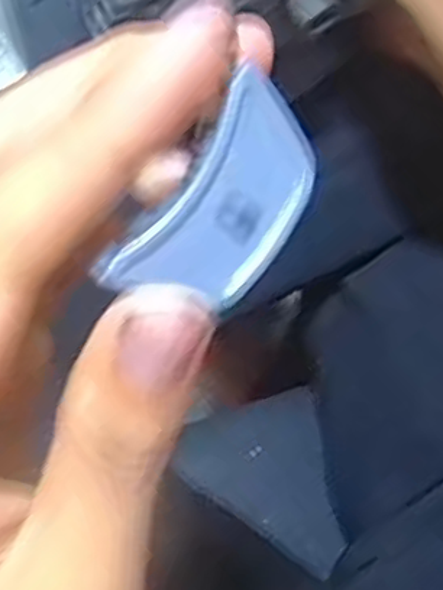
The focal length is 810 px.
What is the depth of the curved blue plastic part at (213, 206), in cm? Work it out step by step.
Edge pixels: (264, 73), (106, 289)
Actual size ≈ 4.1 cm
Apparent size = √((264 − 106)² + (289 − 73)²) = 268 px
Distance from the camera = focal length × actual size ÷ apparent size = 810 × 4.1 ÷ 268 = 12.4 cm
